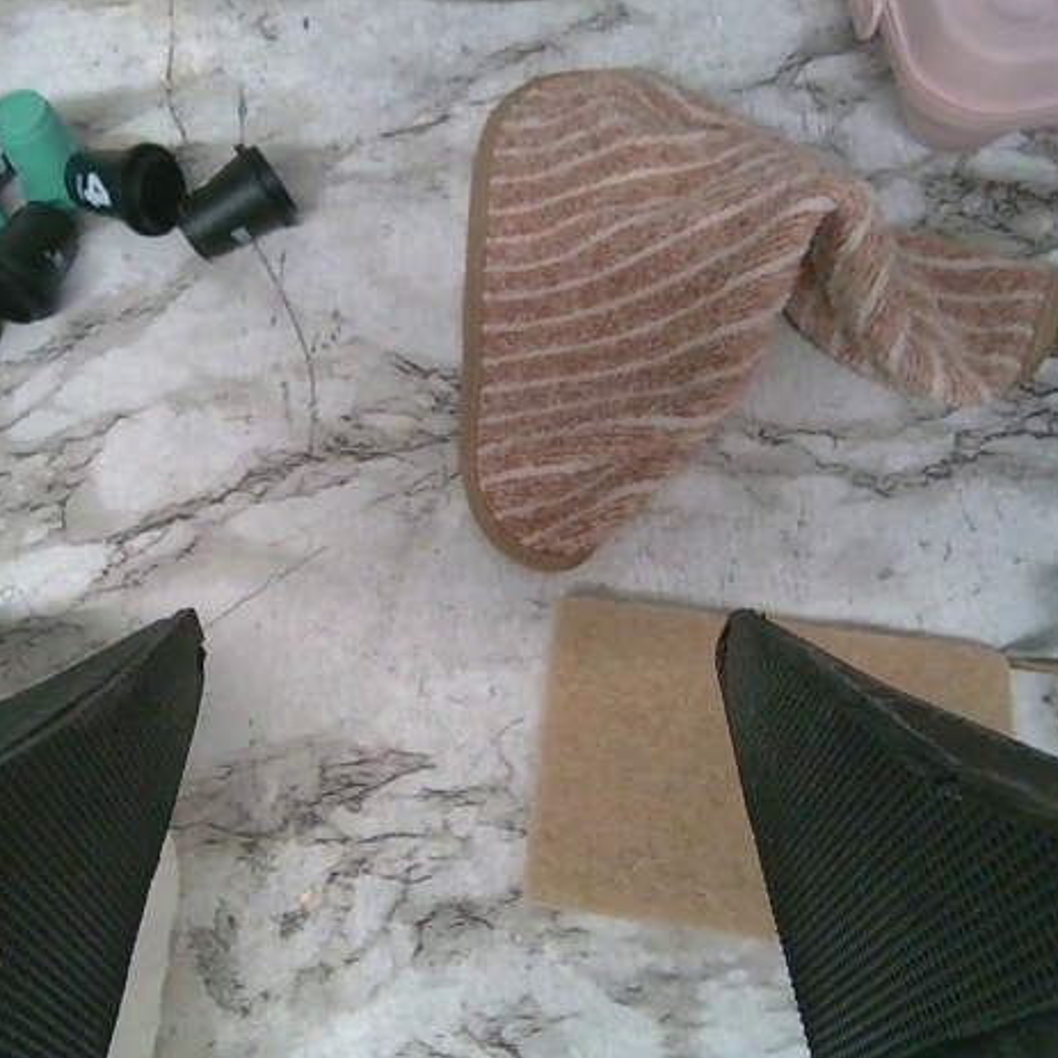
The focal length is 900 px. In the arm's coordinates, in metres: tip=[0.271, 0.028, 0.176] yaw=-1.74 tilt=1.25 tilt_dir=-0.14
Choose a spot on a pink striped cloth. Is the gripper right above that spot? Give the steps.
Pink striped cloth: pixel (647, 225)
Where the gripper would land: (504, 764)
Gap right in the image: about 0.055 m
Gap up in the image: about 0.175 m
Image right, in the arm's axes = (cos(yaw), sin(yaw)) = (cos(-1.74), sin(-1.74)) = (-0.168, -0.986)
Image up, in the arm's axes = (-sin(yaw), cos(yaw)) = (0.986, -0.168)
Move = gap right * image right + gap up * image up = 0.055 * (-0.168, -0.986) + 0.175 * (0.986, -0.168) = (0.163, -0.084) m
New position = tip + move = (0.271, 0.028) + (0.163, -0.084) = (0.434, -0.056) m
Distance to move = sqrt(0.163^2 + (-0.084)^2) = 0.183 m
Lined up (within 0.02 m)? 0.183 >= 0.02, so no
